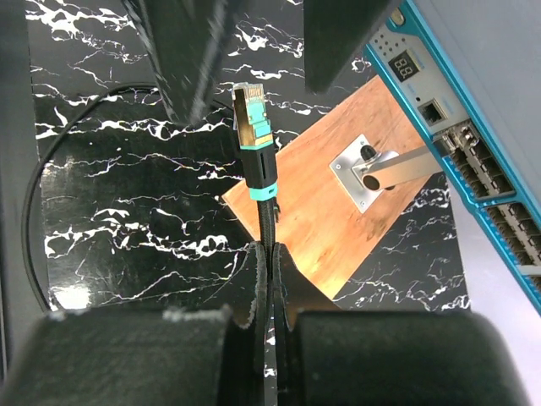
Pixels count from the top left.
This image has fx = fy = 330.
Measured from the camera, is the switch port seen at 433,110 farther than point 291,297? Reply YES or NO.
YES
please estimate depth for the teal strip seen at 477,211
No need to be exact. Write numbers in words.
twenty-four centimetres
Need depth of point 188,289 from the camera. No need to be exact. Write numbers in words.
forty-one centimetres
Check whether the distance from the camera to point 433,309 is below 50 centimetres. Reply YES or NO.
NO
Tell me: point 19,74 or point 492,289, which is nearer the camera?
point 19,74
